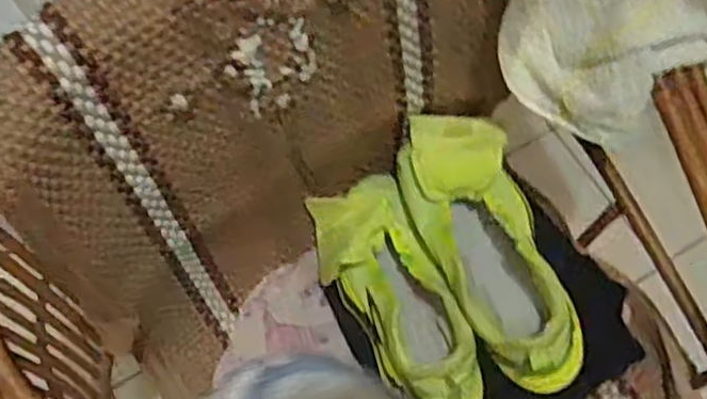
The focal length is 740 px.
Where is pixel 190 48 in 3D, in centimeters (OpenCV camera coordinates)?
(-12.7, -11.7, 57.1)

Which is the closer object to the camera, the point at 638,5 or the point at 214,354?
the point at 638,5

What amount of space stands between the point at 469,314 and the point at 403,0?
0.295m

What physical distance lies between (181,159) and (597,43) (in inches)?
14.37

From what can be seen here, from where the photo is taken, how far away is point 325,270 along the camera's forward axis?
0.828 m

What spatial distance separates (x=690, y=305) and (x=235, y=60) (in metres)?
0.499

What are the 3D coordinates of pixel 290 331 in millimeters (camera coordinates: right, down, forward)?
(-72, 149, 840)

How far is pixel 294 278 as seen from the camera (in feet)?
2.821

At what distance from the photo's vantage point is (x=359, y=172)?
0.873 metres

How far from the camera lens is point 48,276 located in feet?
1.942

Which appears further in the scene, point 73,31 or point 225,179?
point 225,179

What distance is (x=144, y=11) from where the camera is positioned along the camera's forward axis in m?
0.533

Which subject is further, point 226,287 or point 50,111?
point 226,287

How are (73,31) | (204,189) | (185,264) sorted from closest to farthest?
(73,31) → (204,189) → (185,264)

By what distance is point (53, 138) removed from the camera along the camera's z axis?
0.529 metres

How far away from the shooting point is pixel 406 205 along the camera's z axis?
0.803 m

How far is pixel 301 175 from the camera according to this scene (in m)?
0.765

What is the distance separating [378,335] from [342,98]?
243 millimetres

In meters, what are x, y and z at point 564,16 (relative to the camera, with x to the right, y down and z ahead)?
(0.182, -0.158, 0.656)

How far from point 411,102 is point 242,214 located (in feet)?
0.688

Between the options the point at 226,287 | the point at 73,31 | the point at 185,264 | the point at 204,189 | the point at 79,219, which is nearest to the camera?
the point at 73,31

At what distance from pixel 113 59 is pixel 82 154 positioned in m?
0.079

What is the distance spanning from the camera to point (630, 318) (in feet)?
2.684
